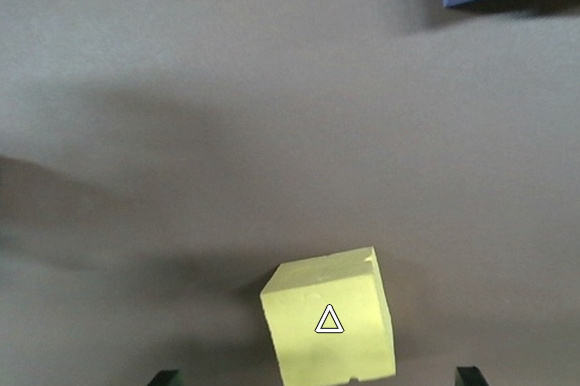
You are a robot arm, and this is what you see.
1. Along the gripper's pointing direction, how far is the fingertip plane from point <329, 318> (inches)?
2.9 inches along the approach axis.
